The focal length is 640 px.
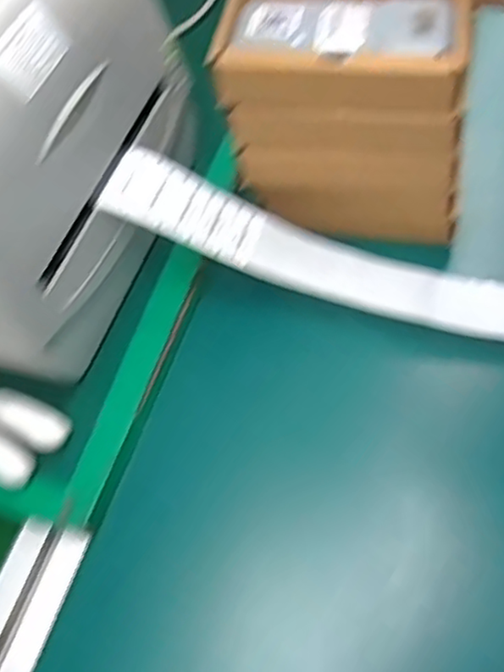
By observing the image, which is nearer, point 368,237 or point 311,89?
point 311,89

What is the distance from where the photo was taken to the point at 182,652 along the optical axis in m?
0.461

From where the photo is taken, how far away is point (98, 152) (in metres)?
0.361

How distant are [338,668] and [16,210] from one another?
40.8 centimetres

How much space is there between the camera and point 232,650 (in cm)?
47.8

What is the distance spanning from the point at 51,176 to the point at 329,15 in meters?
0.181

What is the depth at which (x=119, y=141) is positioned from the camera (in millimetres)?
377

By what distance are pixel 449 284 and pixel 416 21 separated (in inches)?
5.97

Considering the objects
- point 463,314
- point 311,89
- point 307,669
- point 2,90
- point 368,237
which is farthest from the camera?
point 307,669

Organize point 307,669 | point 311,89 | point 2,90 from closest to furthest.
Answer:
point 2,90 → point 311,89 → point 307,669

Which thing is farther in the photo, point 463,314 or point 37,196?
point 463,314

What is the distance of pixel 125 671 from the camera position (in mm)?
426

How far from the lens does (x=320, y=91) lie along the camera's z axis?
0.331 m

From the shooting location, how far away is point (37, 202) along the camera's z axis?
32.0 centimetres

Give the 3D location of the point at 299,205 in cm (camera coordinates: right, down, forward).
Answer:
(3.2, -8.5, 40.8)

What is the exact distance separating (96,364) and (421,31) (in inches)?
10.49

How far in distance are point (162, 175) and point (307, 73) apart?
0.106m

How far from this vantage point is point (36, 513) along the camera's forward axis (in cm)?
36.4

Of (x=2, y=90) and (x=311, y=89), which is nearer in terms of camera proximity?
(x=2, y=90)

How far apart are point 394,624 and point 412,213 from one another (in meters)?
0.333

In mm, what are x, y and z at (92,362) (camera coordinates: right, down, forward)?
(-94, 14, 399)

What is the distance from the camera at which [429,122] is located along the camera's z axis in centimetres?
33.2

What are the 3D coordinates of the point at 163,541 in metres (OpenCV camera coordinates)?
(-0.059, 0.141, 0.459)
